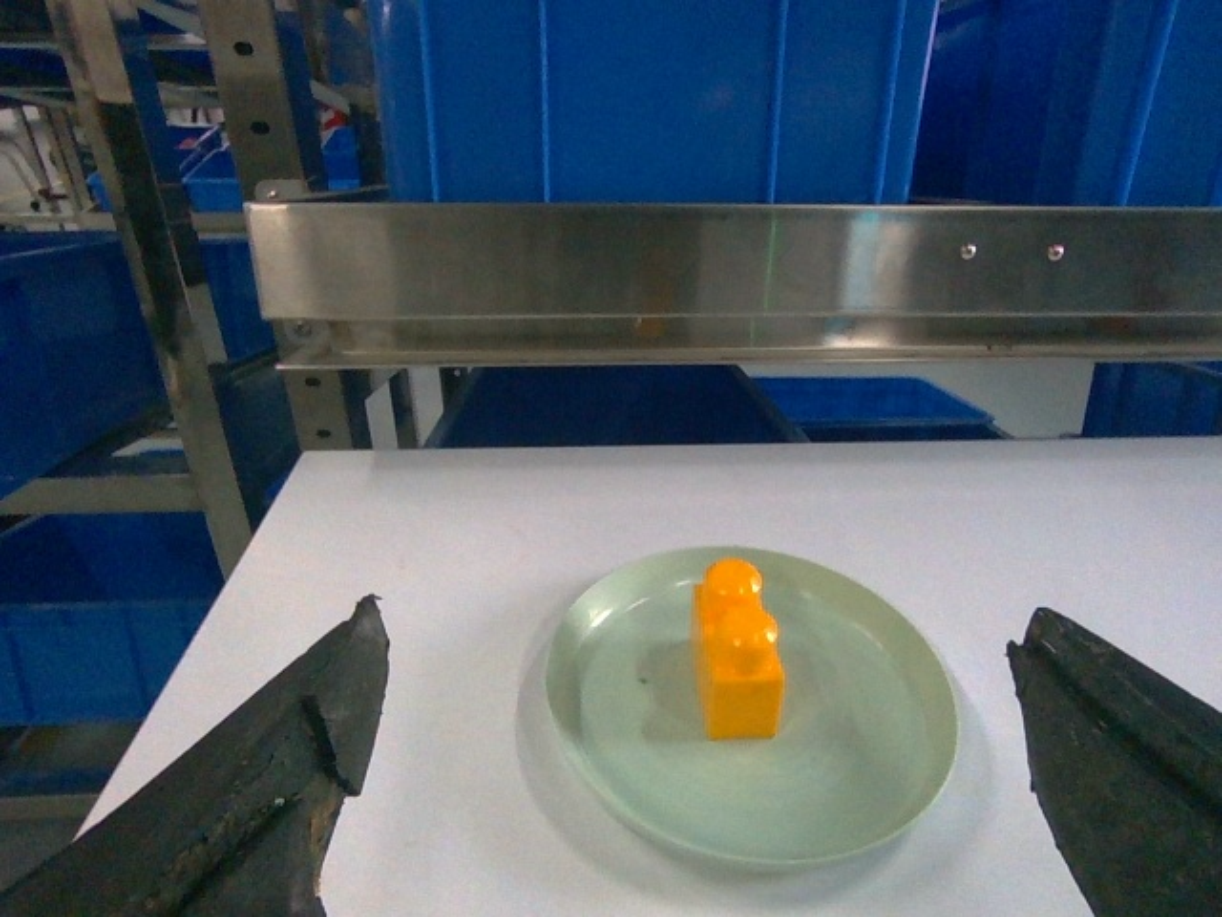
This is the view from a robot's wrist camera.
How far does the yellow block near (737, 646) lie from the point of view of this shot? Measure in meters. I'd say 0.310 meters.
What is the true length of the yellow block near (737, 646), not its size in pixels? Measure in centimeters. Around 7.7 centimeters long.
